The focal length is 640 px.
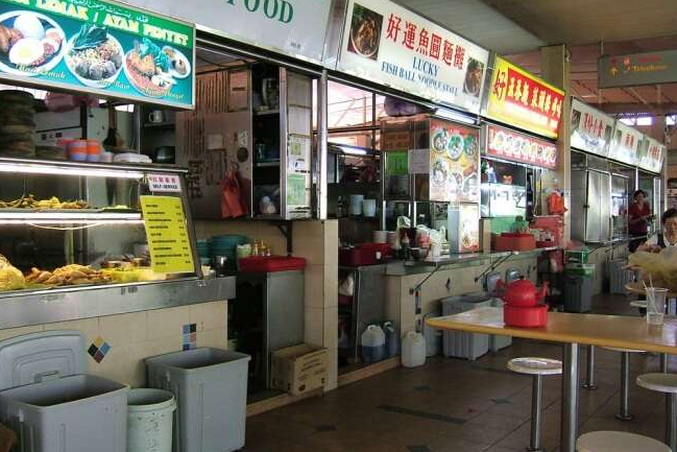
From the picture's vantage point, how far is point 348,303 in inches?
264

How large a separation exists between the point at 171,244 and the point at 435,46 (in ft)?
14.4

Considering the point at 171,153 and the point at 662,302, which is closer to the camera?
the point at 662,302

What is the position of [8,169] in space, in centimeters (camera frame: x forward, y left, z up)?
(353, 185, 32)

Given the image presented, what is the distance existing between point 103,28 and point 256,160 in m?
2.24

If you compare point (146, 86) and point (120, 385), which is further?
point (146, 86)

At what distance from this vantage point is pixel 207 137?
20.9ft

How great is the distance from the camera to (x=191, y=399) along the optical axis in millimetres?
3861

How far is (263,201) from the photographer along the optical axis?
5793mm

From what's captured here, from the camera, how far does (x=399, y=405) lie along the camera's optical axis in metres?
5.47

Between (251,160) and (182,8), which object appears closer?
(182,8)

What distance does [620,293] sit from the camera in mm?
13448

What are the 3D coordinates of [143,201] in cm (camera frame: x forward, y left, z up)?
(422, 130, 16)

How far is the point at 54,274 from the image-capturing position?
3.90m

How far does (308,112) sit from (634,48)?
992 cm

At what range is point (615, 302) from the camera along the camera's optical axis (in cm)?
1208

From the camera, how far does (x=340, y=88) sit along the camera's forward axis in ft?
53.1

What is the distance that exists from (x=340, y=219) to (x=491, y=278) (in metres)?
2.40

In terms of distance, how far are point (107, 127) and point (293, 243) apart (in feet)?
7.23

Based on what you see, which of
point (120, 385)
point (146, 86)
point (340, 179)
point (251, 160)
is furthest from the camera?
point (340, 179)

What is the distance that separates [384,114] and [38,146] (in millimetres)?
4896

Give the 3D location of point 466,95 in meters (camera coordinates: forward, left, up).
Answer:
(8.31, -1.67, 1.70)

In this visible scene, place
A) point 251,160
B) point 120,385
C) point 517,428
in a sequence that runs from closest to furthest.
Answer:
point 120,385
point 517,428
point 251,160
